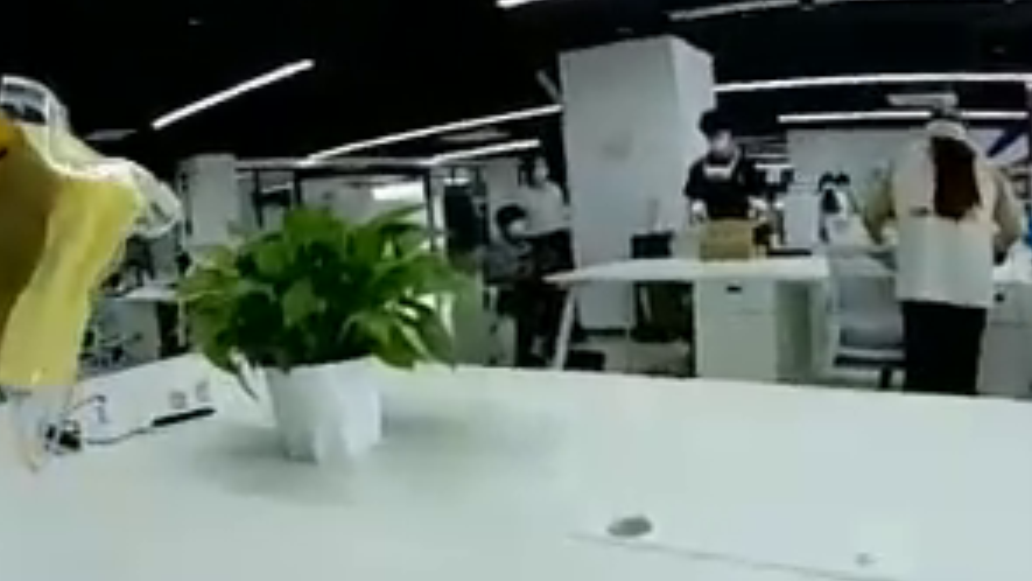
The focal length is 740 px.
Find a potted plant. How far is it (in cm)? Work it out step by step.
Position in the image: (327, 299)
Edge pixels: (265, 372), (426, 233)
Span in the image = sqrt((426 - 265)^2 + (372 - 233)^2) = 213 px
Real span ≈ 26.7 cm
Depth = focal length * real span / span in the image = 740 * 26.7 / 213 = 92.8 cm
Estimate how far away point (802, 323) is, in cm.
325.5
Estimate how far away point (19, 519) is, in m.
0.749
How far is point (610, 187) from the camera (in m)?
5.758
